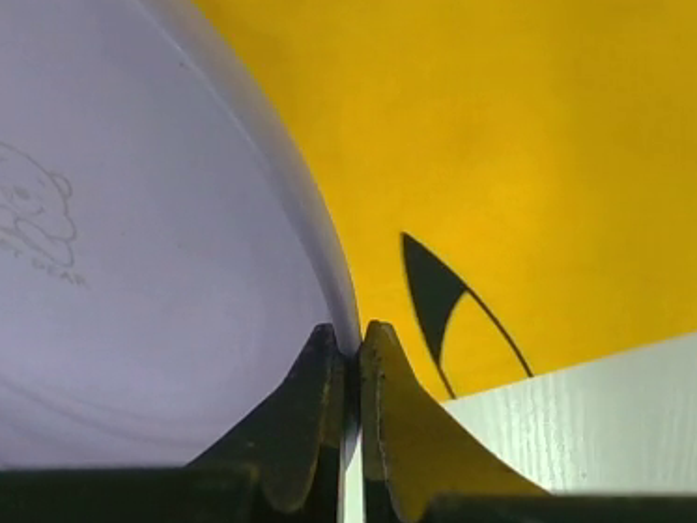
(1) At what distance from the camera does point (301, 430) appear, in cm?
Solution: 8.9 cm.
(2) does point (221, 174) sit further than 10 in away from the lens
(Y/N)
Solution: N.
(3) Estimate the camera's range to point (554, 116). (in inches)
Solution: 9.7 in.
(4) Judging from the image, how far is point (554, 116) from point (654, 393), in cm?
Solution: 14.1 cm.
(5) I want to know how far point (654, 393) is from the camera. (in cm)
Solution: 31.5 cm.
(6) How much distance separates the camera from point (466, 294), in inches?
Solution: 10.9 in.
